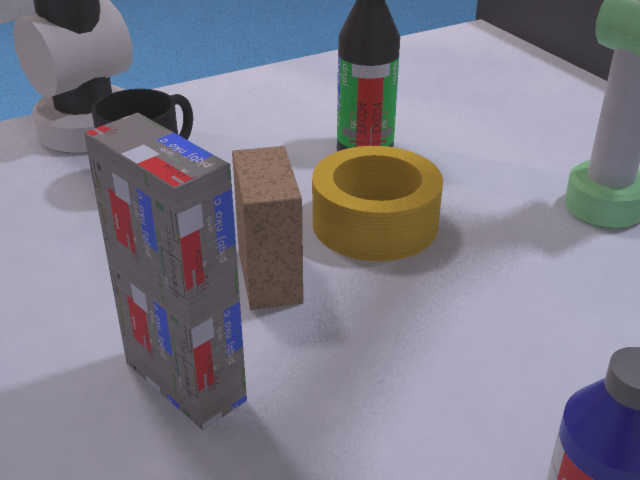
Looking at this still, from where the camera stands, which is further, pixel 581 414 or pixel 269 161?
pixel 269 161

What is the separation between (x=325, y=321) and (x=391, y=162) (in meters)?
0.182

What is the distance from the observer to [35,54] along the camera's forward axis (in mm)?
774

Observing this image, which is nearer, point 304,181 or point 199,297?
point 199,297

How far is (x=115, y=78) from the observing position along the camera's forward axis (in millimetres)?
2433

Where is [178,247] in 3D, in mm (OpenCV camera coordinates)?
(-77, 4, 439)

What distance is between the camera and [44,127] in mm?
809

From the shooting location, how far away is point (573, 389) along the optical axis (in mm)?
551

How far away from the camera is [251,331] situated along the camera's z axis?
599 millimetres

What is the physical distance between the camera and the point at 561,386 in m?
0.553

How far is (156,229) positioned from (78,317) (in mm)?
197

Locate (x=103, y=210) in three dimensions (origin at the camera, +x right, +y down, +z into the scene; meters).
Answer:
(-0.131, -0.018, 0.491)

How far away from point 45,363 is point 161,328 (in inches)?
4.84

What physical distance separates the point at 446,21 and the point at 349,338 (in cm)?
243.0

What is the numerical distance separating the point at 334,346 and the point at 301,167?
0.260 meters

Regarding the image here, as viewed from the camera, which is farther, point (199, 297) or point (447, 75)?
point (447, 75)

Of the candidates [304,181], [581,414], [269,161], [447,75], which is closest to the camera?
[581,414]

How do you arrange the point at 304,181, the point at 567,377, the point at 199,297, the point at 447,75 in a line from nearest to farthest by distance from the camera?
1. the point at 199,297
2. the point at 567,377
3. the point at 304,181
4. the point at 447,75

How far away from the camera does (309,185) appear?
0.770 metres

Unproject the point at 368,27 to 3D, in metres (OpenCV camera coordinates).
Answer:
(0.044, -0.192, 0.732)

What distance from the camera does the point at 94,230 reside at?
0.707 meters

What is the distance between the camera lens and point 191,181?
422mm

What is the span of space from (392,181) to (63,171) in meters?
0.322
